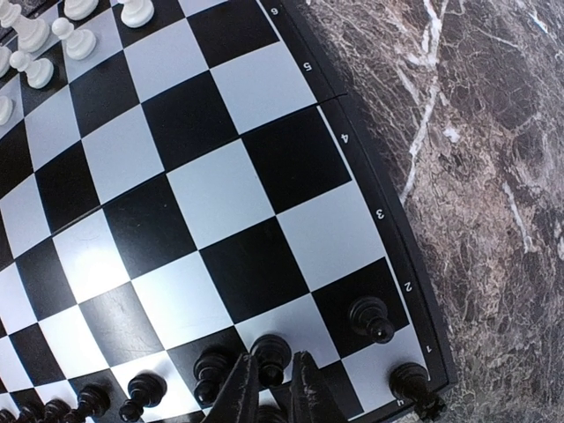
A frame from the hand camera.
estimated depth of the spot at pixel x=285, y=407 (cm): 11
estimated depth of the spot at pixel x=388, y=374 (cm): 11
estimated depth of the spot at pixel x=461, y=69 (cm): 13
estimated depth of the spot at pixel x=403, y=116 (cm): 13
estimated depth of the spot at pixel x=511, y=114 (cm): 13
